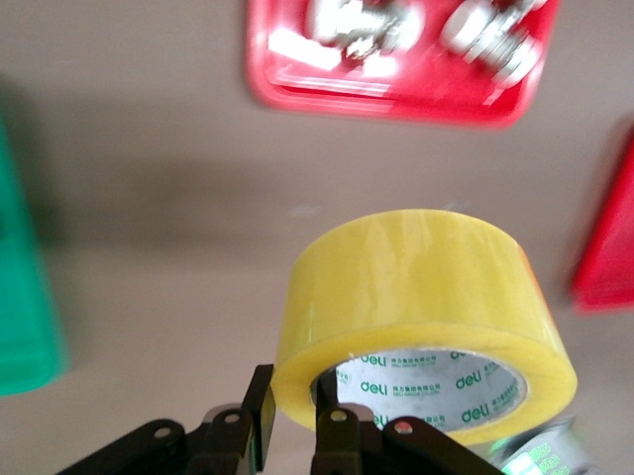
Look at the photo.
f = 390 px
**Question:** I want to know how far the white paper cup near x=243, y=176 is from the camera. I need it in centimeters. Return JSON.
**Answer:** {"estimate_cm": null}

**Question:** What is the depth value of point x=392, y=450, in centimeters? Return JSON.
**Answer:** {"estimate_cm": 10.5}

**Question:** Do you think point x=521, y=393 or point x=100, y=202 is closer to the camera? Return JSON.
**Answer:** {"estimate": "point x=521, y=393"}

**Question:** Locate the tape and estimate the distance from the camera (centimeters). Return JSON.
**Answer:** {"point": [421, 297], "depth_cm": 11.0}

